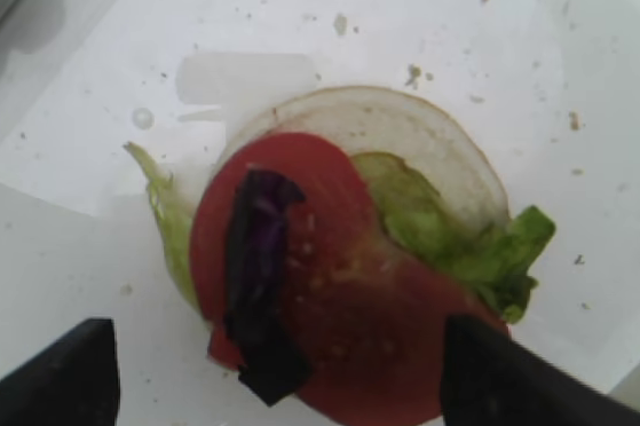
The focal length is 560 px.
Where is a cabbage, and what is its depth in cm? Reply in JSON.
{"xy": [261, 281], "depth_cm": 13.1}
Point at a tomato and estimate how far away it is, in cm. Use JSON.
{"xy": [339, 310], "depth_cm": 14.2}
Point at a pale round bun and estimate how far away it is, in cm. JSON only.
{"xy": [431, 150], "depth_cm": 14.7}
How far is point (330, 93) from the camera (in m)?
0.15
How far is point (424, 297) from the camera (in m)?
0.14
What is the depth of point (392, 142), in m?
0.15
